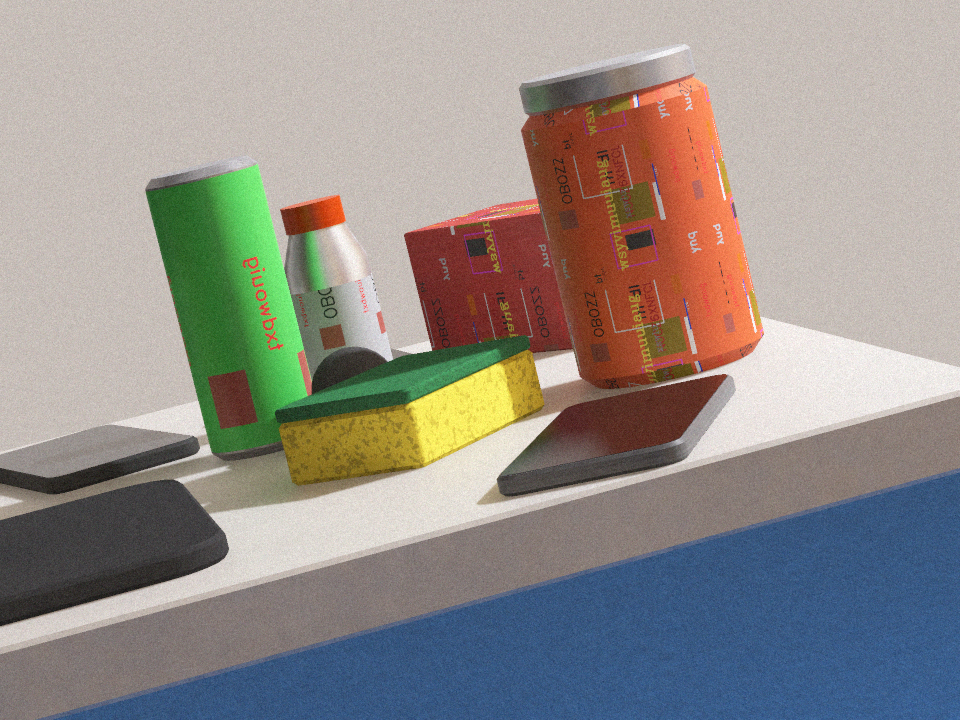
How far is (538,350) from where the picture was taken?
5.318 ft

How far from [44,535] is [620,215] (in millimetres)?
282

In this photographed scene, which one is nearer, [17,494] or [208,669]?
[208,669]

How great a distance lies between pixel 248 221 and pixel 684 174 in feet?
0.684

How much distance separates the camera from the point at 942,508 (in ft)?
17.253

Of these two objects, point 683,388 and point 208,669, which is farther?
point 683,388

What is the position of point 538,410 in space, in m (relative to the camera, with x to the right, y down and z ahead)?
(0.025, 0.022, 1.415)

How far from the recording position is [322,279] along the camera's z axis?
5.149 feet

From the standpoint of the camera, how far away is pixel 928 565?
4.862 meters

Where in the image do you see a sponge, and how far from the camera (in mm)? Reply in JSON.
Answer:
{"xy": [409, 411], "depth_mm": 1329}

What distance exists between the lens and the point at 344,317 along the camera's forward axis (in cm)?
157.2

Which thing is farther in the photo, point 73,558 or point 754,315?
point 754,315

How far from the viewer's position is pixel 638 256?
1402 millimetres

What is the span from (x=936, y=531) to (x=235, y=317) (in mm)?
3718

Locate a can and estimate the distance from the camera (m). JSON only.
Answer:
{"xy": [230, 302], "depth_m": 1.477}

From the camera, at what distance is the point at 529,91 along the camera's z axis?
141.7 cm

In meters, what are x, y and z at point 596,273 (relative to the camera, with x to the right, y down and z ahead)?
(0.050, -0.037, 1.410)

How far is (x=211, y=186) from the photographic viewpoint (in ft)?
4.826

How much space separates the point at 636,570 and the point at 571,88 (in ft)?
13.097
